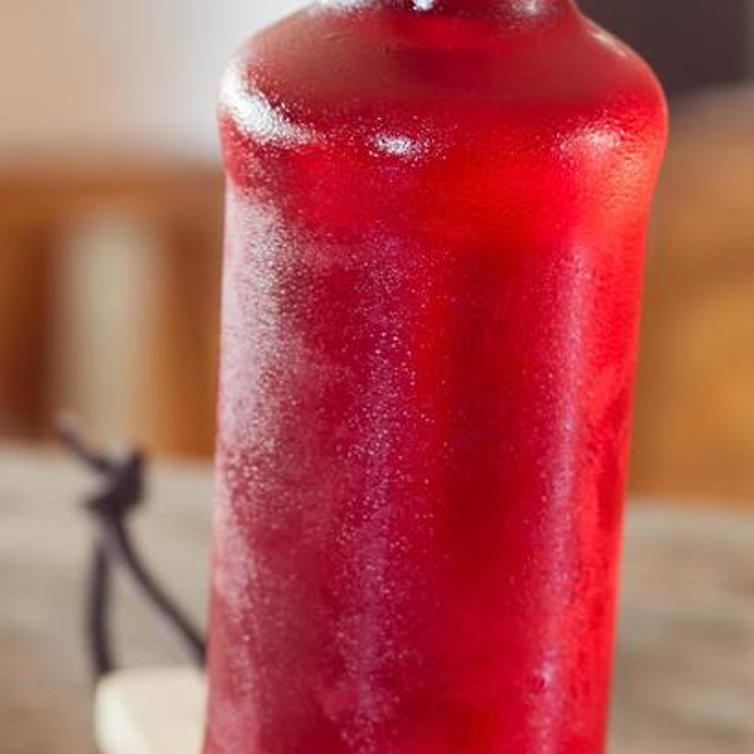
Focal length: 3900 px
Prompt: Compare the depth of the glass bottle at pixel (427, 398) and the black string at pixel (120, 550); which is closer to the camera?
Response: The glass bottle.

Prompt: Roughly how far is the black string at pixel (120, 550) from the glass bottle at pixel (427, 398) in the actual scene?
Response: About 7.1 in.

